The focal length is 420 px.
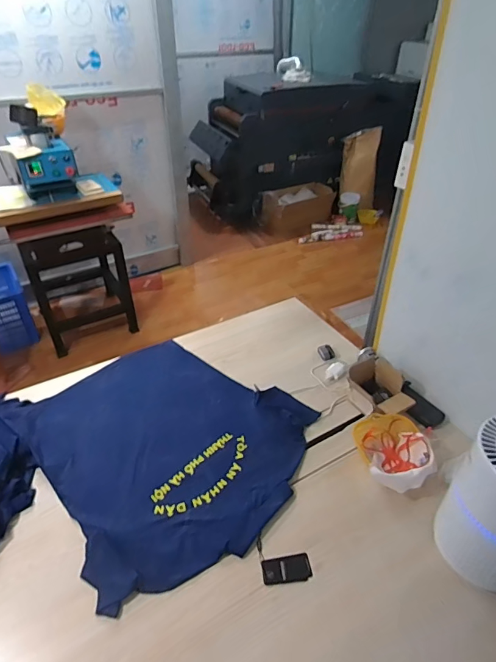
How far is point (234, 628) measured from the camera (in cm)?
77.9

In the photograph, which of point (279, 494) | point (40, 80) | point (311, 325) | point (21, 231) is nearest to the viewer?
point (279, 494)

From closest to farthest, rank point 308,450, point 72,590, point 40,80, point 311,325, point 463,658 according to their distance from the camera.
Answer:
point 463,658 < point 72,590 < point 308,450 < point 311,325 < point 40,80

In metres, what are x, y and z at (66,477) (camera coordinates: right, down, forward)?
(-0.436, 0.352, 1.019)

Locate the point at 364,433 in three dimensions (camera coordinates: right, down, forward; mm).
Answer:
(299, 262, 1087)

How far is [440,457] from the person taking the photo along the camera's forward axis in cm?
108.6

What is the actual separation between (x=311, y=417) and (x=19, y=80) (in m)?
2.296

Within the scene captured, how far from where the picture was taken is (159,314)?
2736 mm

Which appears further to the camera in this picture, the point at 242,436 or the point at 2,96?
the point at 2,96

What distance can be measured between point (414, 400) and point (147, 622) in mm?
799

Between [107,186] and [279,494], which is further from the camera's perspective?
[107,186]

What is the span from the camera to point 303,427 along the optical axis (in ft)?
3.789

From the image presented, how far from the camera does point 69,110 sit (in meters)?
2.395

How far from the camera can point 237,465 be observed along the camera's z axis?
1051 millimetres

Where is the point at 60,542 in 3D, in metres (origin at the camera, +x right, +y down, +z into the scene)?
(-0.397, 0.447, 0.898)

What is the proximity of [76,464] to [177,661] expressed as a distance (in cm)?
49.6

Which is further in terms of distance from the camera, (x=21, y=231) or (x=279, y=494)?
(x=21, y=231)

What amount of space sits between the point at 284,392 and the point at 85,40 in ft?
7.333

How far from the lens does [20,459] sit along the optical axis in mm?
1026

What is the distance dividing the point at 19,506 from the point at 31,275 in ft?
5.102

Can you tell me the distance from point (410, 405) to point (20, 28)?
98.74 inches

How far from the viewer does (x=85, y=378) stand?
129.2 centimetres

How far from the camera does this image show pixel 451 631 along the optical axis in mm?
757
